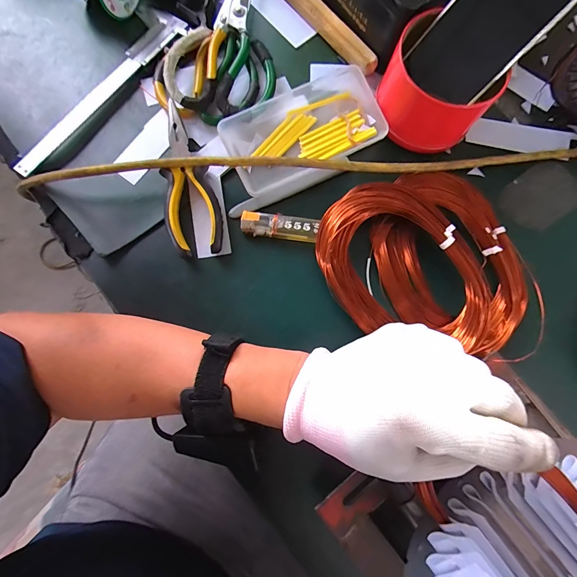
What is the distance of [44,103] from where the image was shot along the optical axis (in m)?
0.346

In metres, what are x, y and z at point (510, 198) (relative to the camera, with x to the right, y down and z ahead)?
(0.231, -0.094, 0.337)

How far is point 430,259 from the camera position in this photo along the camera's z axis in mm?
378

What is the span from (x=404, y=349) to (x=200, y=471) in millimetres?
338

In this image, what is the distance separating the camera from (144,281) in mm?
305

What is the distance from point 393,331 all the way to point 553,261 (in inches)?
9.28

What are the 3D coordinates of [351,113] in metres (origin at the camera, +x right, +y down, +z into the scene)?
(0.065, -0.181, 0.335)

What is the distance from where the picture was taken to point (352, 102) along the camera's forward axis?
33.5 cm

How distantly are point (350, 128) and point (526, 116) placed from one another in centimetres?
20.1

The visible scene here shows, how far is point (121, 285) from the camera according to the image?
0.304 metres

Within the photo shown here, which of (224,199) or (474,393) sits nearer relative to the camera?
(474,393)

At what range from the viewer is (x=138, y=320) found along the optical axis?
26.9cm

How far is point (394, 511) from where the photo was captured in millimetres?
251

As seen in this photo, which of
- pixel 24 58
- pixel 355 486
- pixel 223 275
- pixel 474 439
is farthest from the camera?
pixel 24 58

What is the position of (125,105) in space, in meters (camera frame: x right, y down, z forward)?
(-0.174, -0.195, 0.345)

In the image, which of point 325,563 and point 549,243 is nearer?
point 325,563

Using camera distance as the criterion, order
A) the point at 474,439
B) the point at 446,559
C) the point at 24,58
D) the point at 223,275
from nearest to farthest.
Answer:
the point at 474,439 < the point at 446,559 < the point at 223,275 < the point at 24,58

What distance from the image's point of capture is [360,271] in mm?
311

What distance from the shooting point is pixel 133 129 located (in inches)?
13.26

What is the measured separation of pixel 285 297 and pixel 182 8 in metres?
0.337

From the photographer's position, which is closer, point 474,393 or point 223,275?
point 474,393

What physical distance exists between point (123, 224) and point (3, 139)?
0.184 metres

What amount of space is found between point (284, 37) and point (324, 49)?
0.046m
